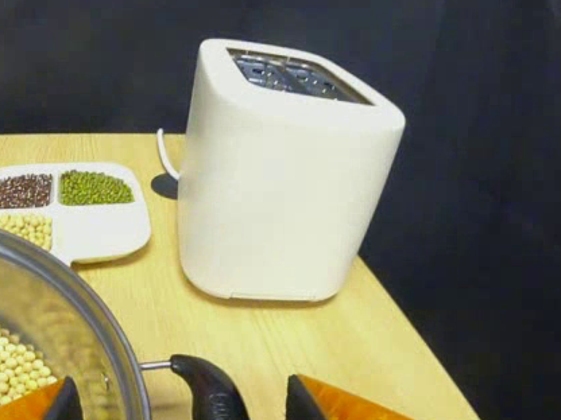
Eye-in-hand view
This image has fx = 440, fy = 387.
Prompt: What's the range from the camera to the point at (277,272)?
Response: That's 30.5 cm.

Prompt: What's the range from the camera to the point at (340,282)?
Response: That's 33.0 cm.

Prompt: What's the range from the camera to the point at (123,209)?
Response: That's 37.7 cm.

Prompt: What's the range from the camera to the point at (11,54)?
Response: That's 48.6 cm.

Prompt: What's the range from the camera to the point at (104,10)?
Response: That's 51.5 cm.

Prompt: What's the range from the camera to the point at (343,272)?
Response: That's 32.5 cm.

